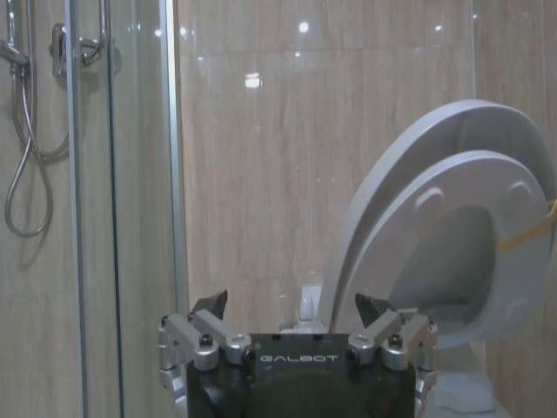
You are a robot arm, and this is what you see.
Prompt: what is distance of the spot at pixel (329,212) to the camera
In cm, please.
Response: Its depth is about 95 centimeters.

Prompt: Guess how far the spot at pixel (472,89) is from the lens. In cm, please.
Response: About 99 centimeters.

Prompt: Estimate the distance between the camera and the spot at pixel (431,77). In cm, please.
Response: Close to 99 centimeters.

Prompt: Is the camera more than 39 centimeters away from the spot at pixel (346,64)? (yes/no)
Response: yes

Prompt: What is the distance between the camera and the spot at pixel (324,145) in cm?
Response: Close to 96 centimeters.

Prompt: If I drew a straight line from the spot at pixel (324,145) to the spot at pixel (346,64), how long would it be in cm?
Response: 24 centimeters or so.

